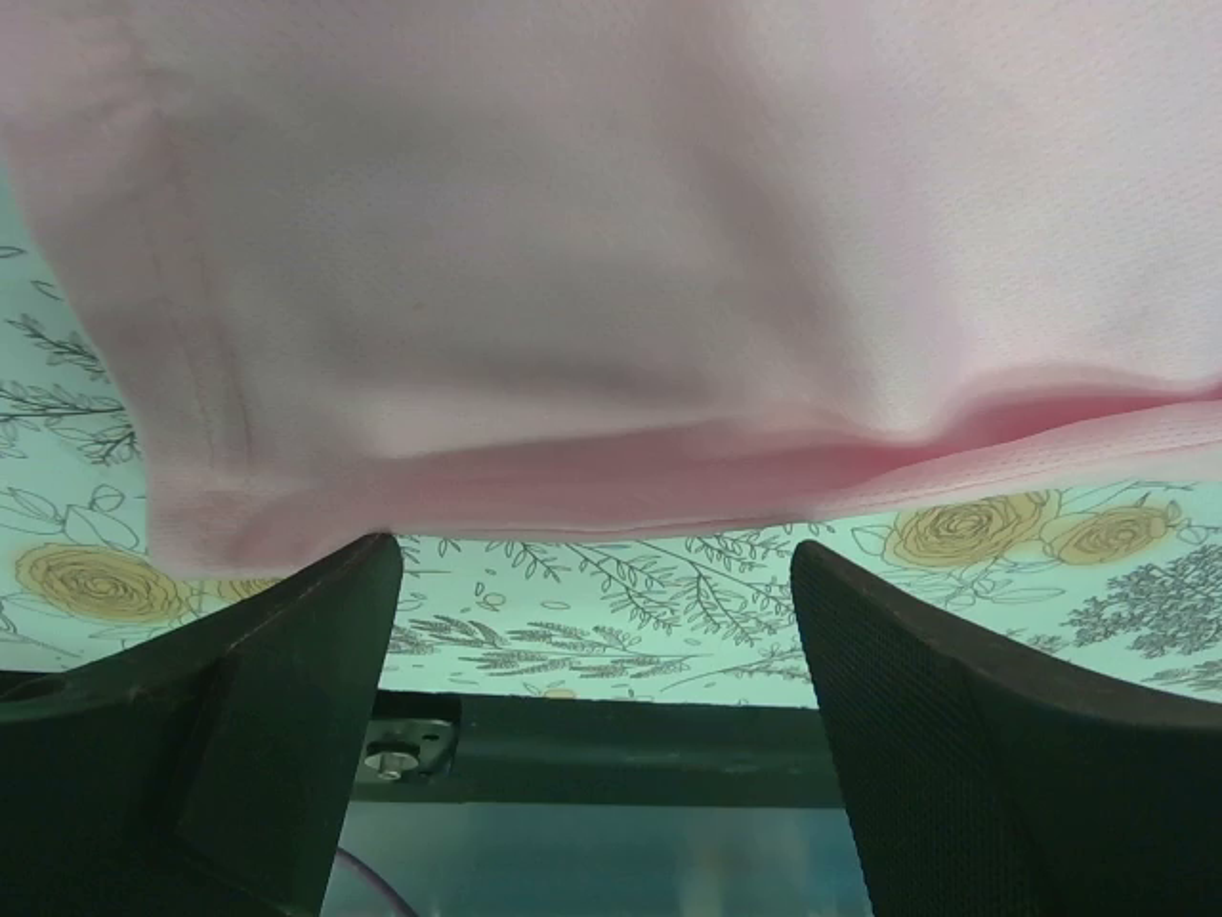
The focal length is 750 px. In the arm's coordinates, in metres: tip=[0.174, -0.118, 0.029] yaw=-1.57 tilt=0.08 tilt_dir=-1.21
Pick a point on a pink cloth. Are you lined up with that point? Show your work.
Pink cloth: at (548, 268)
Spot straight below the gripper: (585, 513)
Gap right in the picture ~ -0.004 m
Gap up in the picture ~ 0.054 m
Picture right, in the arm's axes = (cos(yaw), sin(yaw)) = (cos(-1.57), sin(-1.57)) = (0.001, -1.000)
Picture up, in the arm's axes = (-sin(yaw), cos(yaw)) = (1.000, 0.001)
Move = gap right * picture right + gap up * picture up = -0.004 * (0.001, -1.000) + 0.054 * (1.000, 0.001) = (0.054, 0.004) m
Target = tip + move = (0.174, -0.118) + (0.054, 0.004) = (0.228, -0.114) m
Length of the move = sqrt(0.054**2 + 0.004**2) = 0.054 m
Lined up (within 0.02 m)? 0.054 >= 0.02, so no
